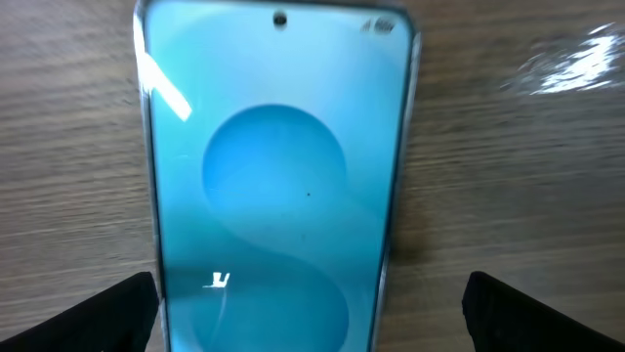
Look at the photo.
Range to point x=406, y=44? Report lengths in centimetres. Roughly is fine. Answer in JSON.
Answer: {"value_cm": 8}
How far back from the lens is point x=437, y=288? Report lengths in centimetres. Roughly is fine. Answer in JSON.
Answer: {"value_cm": 11}
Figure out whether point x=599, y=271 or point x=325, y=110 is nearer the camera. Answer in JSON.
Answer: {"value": "point x=325, y=110"}
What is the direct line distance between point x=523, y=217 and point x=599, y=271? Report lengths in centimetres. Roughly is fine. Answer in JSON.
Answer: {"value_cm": 4}
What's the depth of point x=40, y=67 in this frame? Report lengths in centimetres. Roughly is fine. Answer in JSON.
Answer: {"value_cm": 9}
